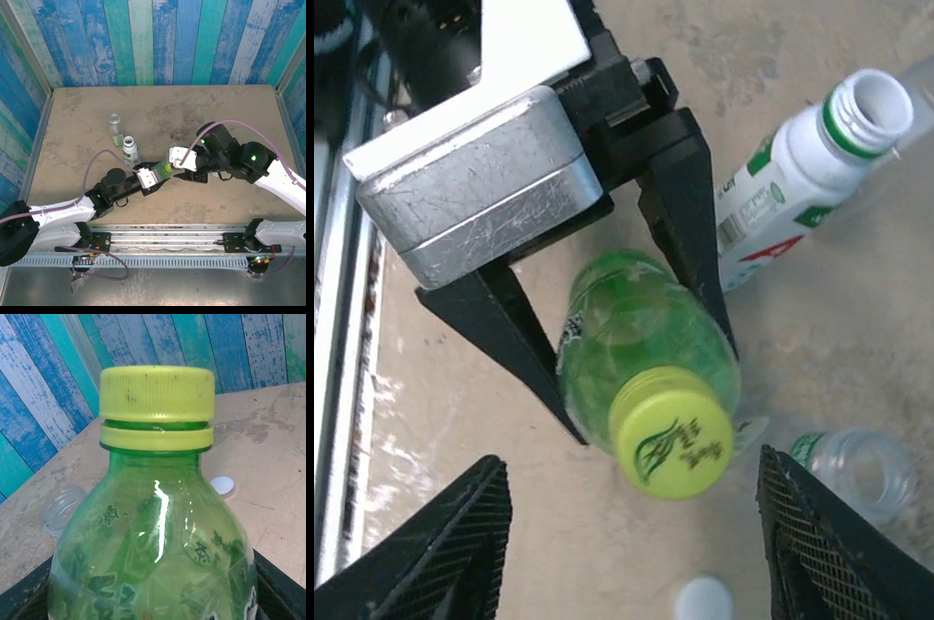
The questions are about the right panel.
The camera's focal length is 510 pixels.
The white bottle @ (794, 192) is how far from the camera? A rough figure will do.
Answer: Around 267mm.
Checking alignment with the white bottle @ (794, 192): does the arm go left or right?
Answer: Looks like right.
